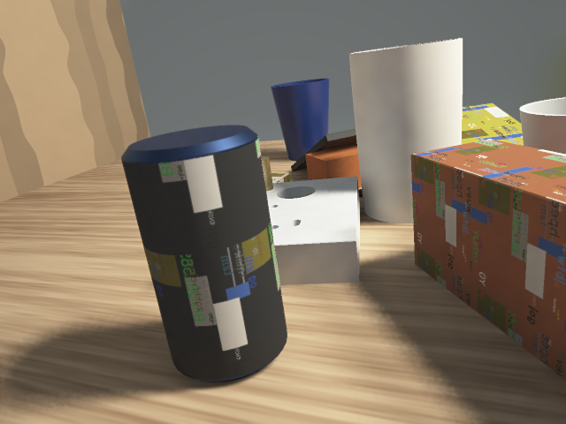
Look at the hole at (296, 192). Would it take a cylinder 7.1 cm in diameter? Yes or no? no
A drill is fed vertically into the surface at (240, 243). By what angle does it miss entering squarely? about 90 degrees
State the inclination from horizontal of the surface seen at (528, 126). about 82 degrees
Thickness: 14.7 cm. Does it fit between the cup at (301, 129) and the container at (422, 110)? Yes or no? yes
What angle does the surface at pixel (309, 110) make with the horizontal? about 83 degrees
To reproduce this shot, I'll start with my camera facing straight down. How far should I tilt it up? about 71 degrees
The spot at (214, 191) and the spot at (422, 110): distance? about 22.8 cm
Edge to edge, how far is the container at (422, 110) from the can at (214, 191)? about 16.9 cm
